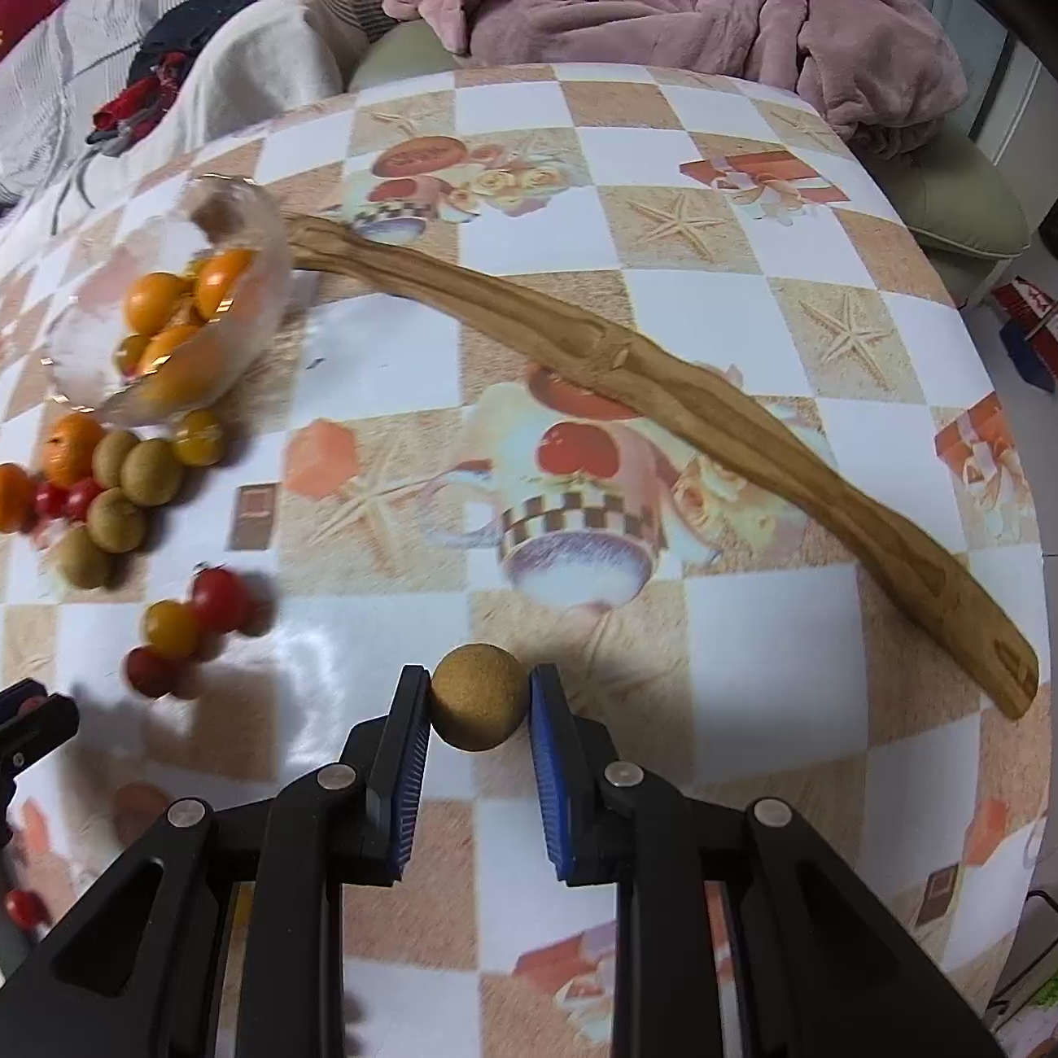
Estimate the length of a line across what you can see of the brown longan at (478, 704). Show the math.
Actual size: about 2.6 cm
Opposite edges: (478, 643), (478, 752)
Size in pixels = 752 - 643 = 109 px
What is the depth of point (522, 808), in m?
0.13
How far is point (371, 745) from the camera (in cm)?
8.5
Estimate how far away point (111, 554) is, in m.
0.18
